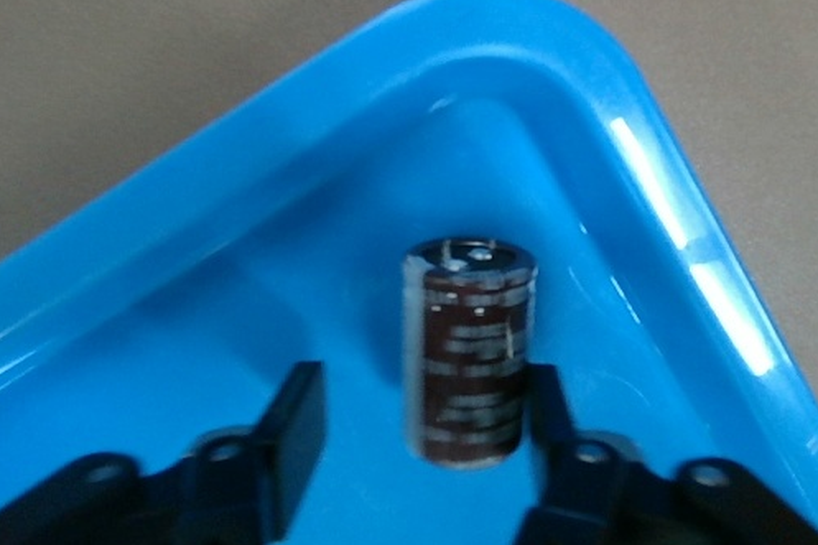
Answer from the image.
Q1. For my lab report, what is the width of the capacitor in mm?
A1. 27

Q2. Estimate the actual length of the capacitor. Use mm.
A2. 50

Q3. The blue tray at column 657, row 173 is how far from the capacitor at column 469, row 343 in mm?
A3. 51

